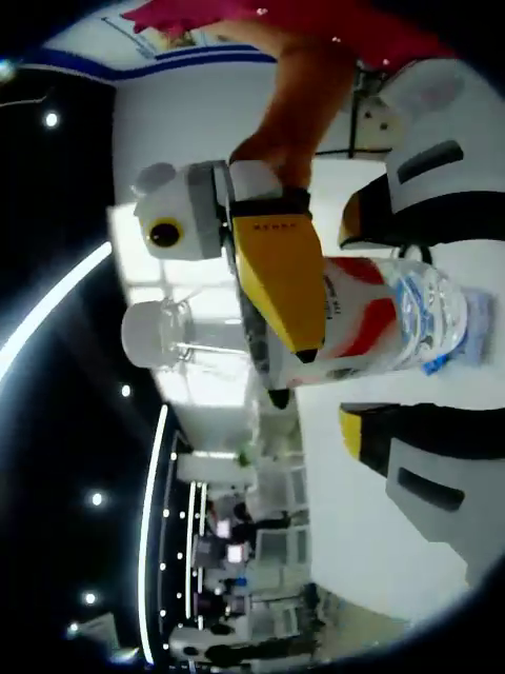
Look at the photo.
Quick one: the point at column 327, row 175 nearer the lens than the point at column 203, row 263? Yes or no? Yes
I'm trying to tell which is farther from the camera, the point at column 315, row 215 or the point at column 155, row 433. point at column 155, row 433
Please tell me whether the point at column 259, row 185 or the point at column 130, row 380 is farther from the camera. point at column 130, row 380
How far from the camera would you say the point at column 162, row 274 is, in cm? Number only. 267
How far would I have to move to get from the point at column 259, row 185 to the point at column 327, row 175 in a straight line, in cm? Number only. 95
